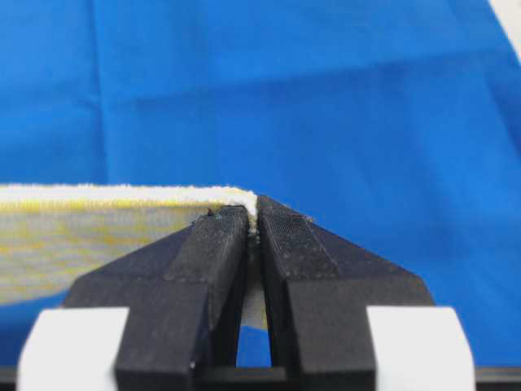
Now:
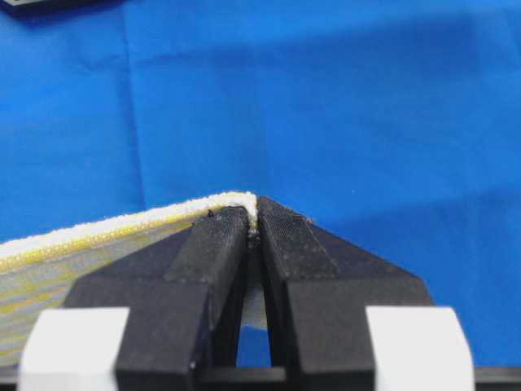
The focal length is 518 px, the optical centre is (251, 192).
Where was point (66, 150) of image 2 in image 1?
[30, 12]
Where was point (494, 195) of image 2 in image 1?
[393, 72]
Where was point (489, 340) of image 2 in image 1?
[377, 176]
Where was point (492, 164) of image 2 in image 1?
[393, 47]
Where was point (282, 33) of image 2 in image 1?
out of view
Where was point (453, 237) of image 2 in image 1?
[356, 101]
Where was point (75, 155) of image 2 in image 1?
[38, 17]
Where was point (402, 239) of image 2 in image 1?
[315, 100]
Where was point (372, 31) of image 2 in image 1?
out of view
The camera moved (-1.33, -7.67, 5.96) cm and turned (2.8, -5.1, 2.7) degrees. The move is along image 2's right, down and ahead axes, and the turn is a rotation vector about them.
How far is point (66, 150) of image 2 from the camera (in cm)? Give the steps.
Same point in image 1: (30, 12)
Lens distortion: small
With the camera's turn undone = (30, 12) rotated by (-2.8, 5.1, -2.7) degrees = (78, 54)
Parallax in y = 54 − 150 = -96 px
Pixels from centre = 54 − 192 = -138 px
Depth = (focal length × move down − pixels from centre × move ahead) / parallax = (518 × (-7.67) − (-138) × 5.96) / (-96) = (-3973.06 − (-822.48)) / (-96) = -3150.58 / (-96) = 32.8 cm
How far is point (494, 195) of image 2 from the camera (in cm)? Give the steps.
Same point in image 1: (393, 72)
Lens distortion: small
With the camera's turn undone = (393, 72) rotated by (-2.8, 5.1, -2.7) degrees = (437, 88)
Parallax in y = 88 − 195 = -107 px
Pixels from centre = 88 − 192 = -104 px
Depth = (focal length × move down − pixels from centre × move ahead) / parallax = (518 × (-7.67) − (-104) × 5.96) / (-107) = (-3973.06 − (-619.84)) / (-107) = -3353.22 / (-107) = 31.3 cm
